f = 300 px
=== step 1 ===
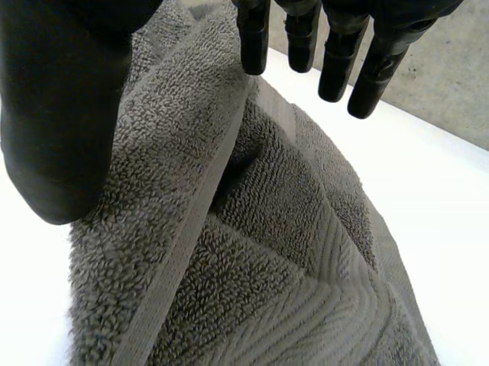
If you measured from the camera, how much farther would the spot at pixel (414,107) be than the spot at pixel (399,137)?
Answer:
8 cm
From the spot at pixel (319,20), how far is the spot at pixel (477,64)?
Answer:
31 cm
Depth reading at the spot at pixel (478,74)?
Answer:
54 cm
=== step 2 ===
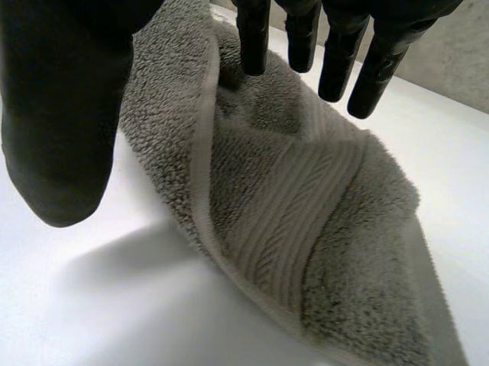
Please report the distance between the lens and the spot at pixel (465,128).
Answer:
50 cm
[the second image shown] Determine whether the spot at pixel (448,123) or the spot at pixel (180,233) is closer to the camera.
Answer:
The spot at pixel (180,233)
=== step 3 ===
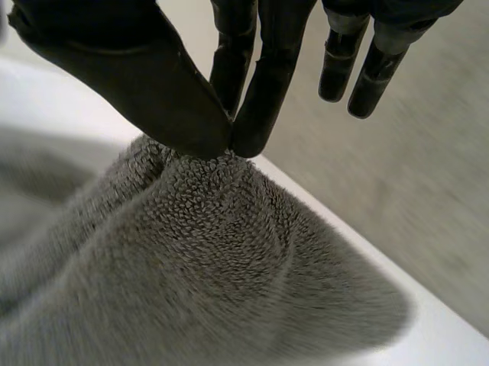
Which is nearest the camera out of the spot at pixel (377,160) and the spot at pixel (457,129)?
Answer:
The spot at pixel (457,129)
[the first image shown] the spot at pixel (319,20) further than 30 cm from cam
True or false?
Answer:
True
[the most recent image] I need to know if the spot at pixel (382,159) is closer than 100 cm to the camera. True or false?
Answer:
True
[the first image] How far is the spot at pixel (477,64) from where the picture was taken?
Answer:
53 cm
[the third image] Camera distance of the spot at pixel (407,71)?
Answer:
60 cm
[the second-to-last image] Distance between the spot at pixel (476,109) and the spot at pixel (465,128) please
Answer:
11 cm
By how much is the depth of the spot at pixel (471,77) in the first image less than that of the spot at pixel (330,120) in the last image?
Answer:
16 cm
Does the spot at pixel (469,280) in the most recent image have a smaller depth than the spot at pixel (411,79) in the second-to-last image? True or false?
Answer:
True
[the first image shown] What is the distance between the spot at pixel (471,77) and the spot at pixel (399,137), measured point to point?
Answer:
18 cm
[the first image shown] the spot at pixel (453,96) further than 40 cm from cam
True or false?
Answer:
True
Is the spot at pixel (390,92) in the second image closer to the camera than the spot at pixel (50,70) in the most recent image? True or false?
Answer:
True
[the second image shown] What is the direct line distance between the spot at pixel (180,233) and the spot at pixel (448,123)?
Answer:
48 cm
